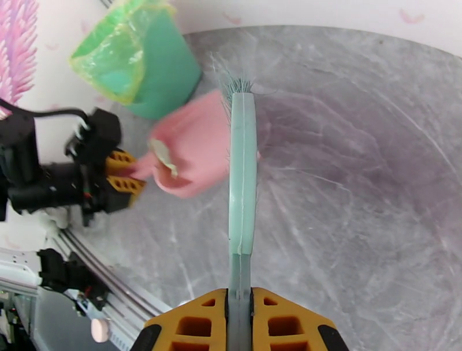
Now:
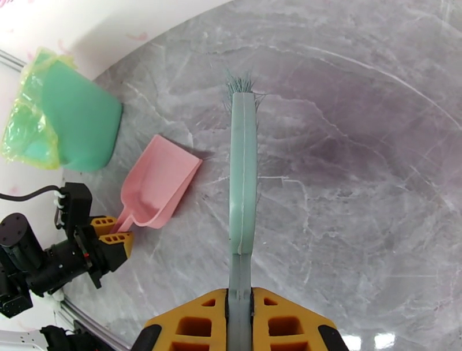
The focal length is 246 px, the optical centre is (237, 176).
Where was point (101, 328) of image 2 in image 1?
[102, 266]
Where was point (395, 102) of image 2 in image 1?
[429, 160]
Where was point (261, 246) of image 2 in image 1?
[307, 230]
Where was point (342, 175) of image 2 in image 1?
[379, 197]
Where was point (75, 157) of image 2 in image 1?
[147, 101]
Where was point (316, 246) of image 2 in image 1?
[348, 242]
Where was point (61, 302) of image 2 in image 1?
[60, 230]
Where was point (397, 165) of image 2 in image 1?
[417, 204]
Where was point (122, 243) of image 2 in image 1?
moved
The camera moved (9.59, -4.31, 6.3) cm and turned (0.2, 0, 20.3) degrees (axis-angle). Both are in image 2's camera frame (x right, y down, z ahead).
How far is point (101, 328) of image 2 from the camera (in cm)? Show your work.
Same point in image 1: (102, 266)
Lens distortion: too large to triangulate
Estimated depth ~ 39.8 cm
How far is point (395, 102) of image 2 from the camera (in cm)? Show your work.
Same point in image 1: (429, 160)
Lens distortion: too large to triangulate
Estimated depth ~ 24.0 cm
